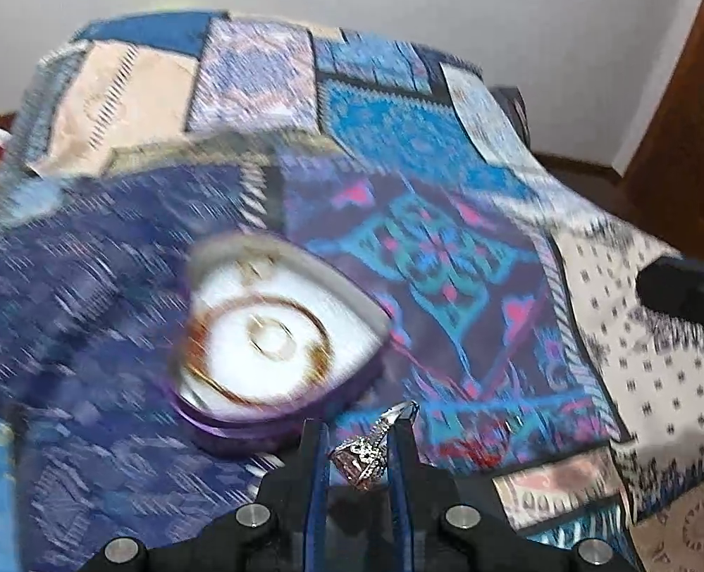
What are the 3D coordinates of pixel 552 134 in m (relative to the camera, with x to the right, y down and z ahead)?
(0.916, -0.719, 1.773)

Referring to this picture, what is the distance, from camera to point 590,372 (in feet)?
0.835

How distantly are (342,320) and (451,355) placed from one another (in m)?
0.070

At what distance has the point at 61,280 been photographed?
19.1 cm

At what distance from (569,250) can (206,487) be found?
0.968 ft

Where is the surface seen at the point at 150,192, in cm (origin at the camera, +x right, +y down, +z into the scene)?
(-12.2, -5.9, 23.9)

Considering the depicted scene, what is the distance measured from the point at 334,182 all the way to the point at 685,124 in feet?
6.765

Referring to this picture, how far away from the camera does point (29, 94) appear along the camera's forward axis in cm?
41.0

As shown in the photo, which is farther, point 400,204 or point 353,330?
point 400,204

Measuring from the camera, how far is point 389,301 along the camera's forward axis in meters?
0.238

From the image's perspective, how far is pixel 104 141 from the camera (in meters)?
0.415

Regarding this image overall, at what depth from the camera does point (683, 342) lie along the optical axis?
245 mm

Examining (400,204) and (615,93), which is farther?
(615,93)

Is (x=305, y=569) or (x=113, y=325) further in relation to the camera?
(x=113, y=325)

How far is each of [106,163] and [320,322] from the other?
0.337 metres

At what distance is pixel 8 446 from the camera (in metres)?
0.139

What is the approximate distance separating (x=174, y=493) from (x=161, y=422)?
0.111 feet

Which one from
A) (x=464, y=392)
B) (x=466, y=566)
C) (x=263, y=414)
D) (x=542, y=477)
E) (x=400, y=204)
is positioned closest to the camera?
(x=466, y=566)

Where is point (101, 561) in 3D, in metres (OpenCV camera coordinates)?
(-0.046, 0.048, 0.056)

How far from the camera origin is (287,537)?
0.071 meters

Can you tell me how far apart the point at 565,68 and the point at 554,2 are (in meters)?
0.321

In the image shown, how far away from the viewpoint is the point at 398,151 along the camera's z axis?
520 mm

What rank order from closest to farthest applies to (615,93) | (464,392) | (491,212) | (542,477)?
(542,477) → (464,392) → (491,212) → (615,93)
